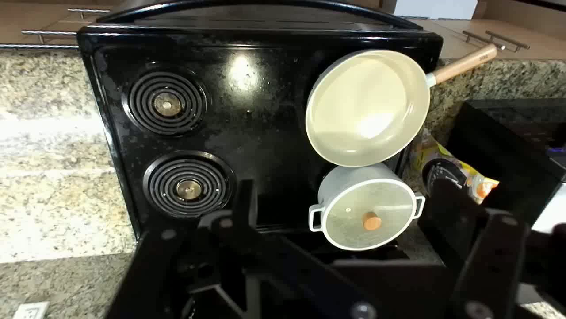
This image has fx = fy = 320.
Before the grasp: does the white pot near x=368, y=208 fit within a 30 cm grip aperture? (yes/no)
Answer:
Yes.
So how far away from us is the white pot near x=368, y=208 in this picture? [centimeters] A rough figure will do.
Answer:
86 cm.
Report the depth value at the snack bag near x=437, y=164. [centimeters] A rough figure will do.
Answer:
84 cm from the camera.
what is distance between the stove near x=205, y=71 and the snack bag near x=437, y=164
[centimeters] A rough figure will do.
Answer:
Just about 61 cm.
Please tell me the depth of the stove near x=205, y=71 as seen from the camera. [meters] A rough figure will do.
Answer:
That's 0.67 m.
